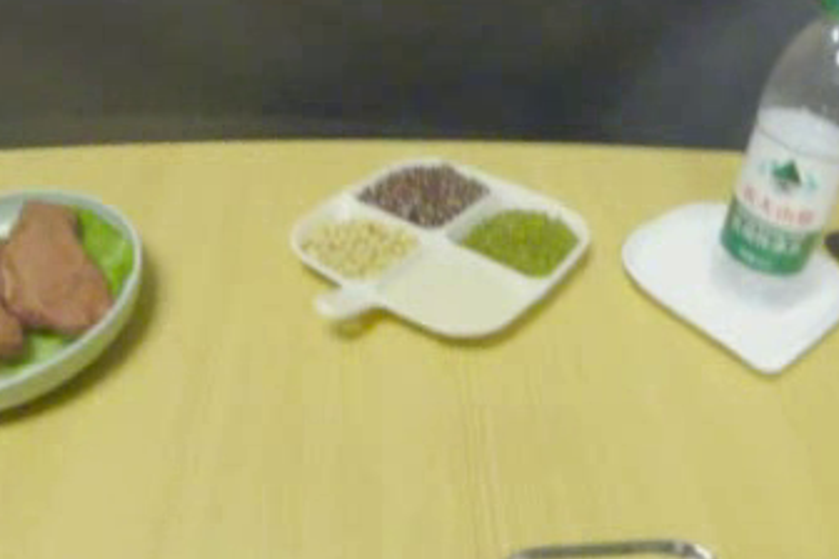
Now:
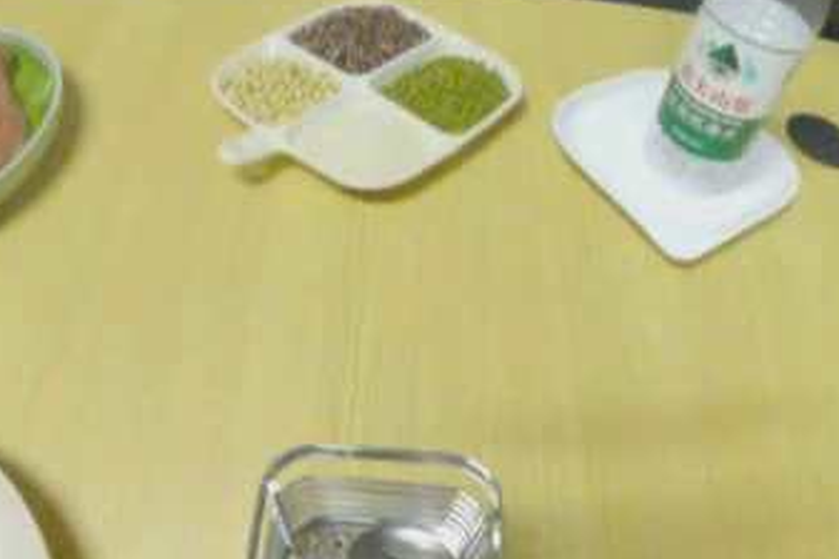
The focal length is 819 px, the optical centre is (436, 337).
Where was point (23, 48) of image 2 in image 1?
[90, 210]
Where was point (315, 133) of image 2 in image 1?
[405, 285]
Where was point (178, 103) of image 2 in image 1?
[257, 266]
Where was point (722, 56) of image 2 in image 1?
[785, 172]
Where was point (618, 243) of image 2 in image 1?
[707, 364]
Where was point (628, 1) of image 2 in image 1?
[660, 145]
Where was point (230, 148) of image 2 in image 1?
[327, 303]
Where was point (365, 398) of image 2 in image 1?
[506, 532]
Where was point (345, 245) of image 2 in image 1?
[454, 391]
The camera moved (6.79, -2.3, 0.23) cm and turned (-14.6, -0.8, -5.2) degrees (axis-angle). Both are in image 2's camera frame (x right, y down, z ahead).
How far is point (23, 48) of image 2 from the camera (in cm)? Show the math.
Match in image 1: (90, 210)
Lens distortion: too large to triangulate
Depth ≈ 48.9 cm
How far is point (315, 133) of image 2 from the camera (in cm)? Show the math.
Match in image 1: (405, 285)
Lens distortion: too large to triangulate
Depth ≈ 47.5 cm
